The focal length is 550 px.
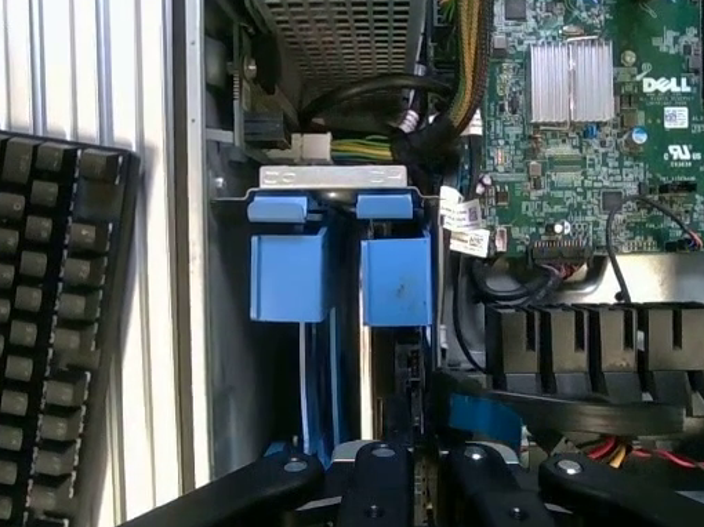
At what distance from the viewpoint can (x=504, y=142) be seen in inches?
11.60

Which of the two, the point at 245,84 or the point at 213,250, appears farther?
the point at 245,84

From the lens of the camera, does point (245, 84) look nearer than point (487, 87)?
Yes

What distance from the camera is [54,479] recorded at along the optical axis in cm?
30.7

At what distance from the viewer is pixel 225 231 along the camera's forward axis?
167mm

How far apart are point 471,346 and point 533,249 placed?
0.06 m

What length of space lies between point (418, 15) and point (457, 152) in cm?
8.1

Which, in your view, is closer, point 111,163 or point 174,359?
point 111,163

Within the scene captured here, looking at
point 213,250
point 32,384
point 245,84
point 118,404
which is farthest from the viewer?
point 118,404

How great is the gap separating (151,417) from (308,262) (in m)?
0.23

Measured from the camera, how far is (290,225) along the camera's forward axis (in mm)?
172

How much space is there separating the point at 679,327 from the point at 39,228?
319 millimetres

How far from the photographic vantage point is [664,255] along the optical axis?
30.1 centimetres

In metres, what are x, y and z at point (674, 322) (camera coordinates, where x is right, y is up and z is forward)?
(0.136, -0.025, 0.223)

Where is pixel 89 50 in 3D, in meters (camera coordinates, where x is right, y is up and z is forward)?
(-0.160, 0.130, 0.332)

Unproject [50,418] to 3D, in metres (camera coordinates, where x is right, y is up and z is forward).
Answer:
(-0.164, -0.085, 0.303)

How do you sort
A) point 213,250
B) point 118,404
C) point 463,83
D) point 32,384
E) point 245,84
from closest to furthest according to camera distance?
point 213,250 < point 245,84 < point 463,83 < point 32,384 < point 118,404

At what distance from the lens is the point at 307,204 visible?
0.541ft

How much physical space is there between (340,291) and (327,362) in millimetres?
30

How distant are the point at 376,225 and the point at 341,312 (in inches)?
1.97

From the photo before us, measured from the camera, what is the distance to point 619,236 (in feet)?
0.96

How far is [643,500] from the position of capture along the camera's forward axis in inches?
3.47

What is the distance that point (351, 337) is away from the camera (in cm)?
20.9
